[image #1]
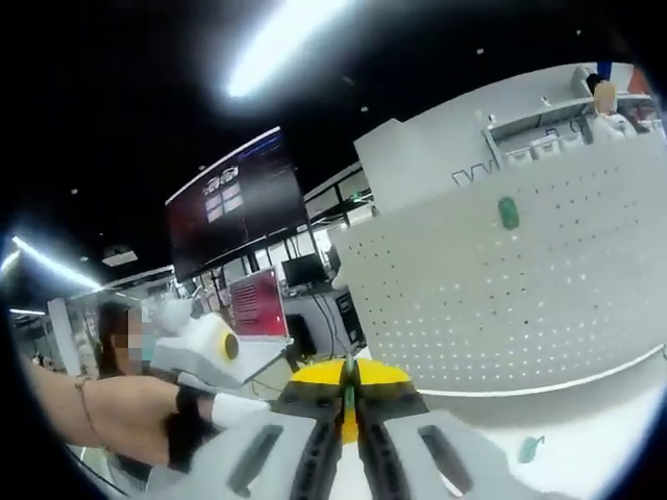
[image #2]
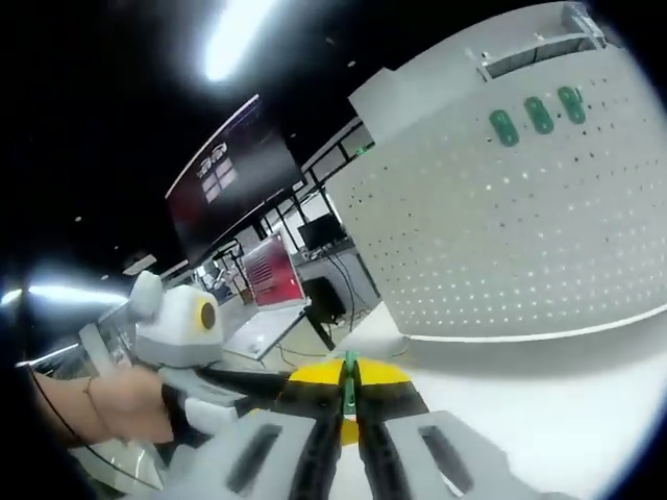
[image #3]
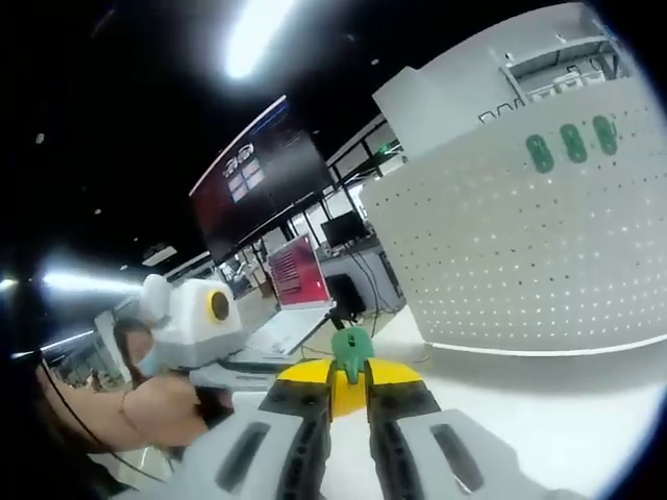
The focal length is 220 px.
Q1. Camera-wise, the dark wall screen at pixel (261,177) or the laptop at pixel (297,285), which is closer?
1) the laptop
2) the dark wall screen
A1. 2) the dark wall screen

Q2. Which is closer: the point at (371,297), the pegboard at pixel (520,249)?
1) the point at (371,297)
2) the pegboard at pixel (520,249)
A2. 2) the pegboard at pixel (520,249)

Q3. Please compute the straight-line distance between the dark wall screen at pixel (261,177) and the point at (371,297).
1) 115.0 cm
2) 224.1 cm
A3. 2) 224.1 cm

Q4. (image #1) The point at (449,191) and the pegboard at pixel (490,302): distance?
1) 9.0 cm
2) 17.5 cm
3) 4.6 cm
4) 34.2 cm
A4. 2) 17.5 cm

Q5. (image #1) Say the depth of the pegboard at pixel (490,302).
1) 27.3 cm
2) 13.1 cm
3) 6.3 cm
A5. 1) 27.3 cm

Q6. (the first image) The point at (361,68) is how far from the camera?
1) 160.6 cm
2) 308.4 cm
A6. 1) 160.6 cm

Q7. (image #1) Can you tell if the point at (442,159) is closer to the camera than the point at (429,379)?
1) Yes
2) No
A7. 2) No

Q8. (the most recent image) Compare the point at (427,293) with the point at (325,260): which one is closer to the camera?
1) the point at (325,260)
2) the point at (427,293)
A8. 2) the point at (427,293)

